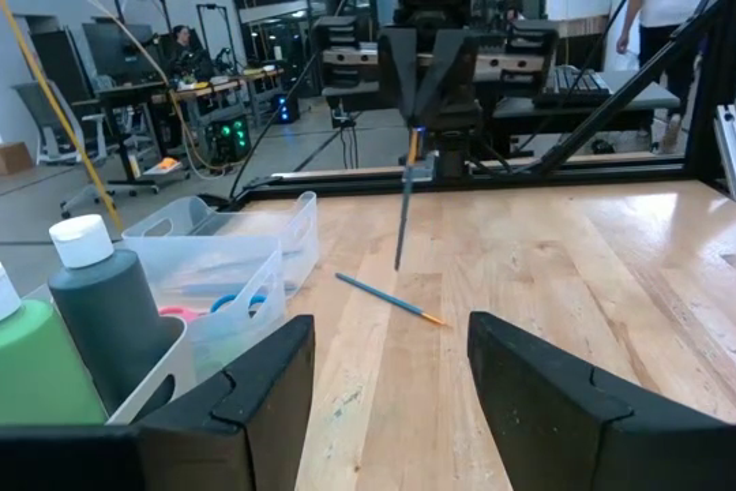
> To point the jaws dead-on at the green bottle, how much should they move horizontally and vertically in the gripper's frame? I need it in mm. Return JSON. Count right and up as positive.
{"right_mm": -160, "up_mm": -55}
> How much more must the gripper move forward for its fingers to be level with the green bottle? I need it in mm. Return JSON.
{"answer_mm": 67}
